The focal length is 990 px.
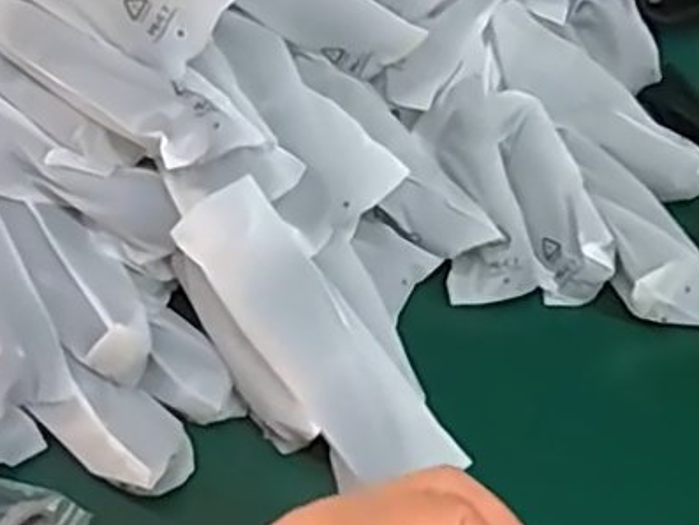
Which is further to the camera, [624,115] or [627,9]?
[627,9]

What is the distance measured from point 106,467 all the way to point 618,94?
318mm

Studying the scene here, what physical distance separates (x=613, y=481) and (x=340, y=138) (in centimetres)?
22.9

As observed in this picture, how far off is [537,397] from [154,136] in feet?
0.80

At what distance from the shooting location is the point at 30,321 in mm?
442

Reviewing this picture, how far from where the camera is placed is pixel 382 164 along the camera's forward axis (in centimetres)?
46.3

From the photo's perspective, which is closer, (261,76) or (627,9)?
(261,76)

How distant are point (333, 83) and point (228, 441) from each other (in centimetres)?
17.7

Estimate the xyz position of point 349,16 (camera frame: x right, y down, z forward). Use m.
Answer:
(0.000, -0.118, 0.472)

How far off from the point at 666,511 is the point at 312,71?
0.931 ft

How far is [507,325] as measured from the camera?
0.51 metres

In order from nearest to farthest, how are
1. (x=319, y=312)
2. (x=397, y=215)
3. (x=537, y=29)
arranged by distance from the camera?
(x=319, y=312), (x=397, y=215), (x=537, y=29)

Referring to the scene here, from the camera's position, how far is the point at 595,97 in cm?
51.8

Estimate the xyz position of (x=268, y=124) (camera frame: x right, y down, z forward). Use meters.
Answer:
(-0.038, -0.065, 0.461)

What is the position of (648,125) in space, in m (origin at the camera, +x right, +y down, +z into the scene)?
(0.154, -0.070, 0.508)

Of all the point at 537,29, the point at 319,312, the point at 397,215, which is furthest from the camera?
the point at 537,29

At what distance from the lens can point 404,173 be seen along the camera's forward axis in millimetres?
465

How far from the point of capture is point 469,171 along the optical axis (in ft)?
1.61

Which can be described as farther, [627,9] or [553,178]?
[627,9]

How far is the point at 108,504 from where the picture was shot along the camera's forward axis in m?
0.44

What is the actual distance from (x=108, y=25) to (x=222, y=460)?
203 mm

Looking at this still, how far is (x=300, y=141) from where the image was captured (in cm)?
46.1

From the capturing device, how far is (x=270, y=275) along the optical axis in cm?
42.5
